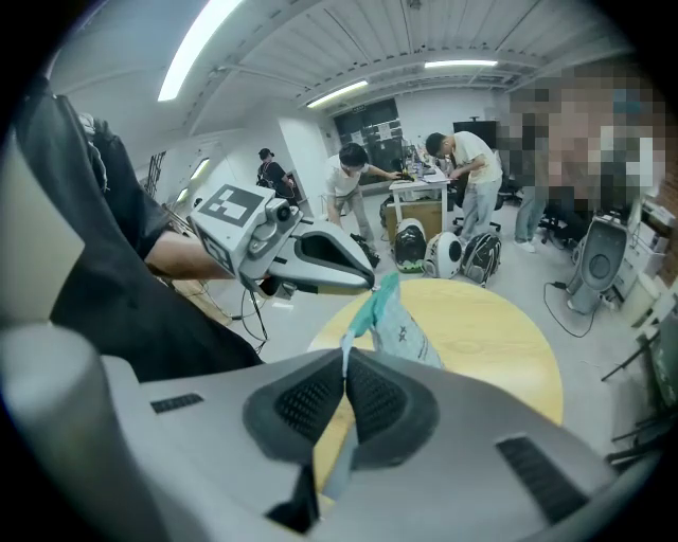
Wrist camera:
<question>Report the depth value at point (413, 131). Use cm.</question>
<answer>Looks like 329.8 cm.</answer>
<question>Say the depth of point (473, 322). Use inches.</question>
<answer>Maybe 12.8 in.</answer>
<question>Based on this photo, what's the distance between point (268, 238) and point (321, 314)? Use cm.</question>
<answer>About 143.2 cm apart.</answer>
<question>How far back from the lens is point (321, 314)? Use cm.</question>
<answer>Approximately 149.4 cm.</answer>
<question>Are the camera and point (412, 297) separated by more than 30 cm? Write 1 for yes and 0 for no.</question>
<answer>1</answer>
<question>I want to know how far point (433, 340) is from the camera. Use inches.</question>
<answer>The depth is 13.2 in.</answer>
